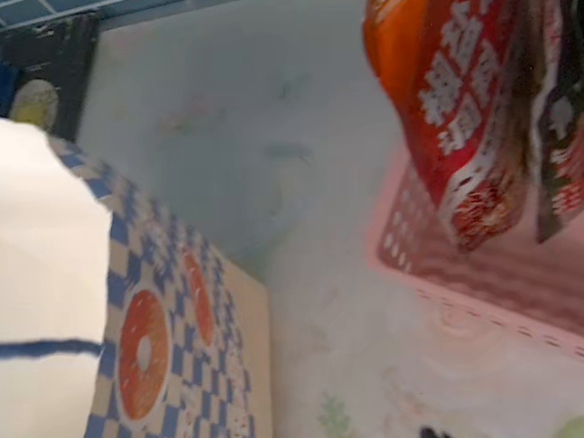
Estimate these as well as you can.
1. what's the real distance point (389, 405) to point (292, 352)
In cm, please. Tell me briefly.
Around 7.5 cm, point to point.
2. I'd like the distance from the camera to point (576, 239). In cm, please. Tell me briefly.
Looks like 45.0 cm.
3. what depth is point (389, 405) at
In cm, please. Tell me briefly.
45.0 cm or so.
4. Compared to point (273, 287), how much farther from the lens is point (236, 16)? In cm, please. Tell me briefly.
Looks like 12.5 cm.
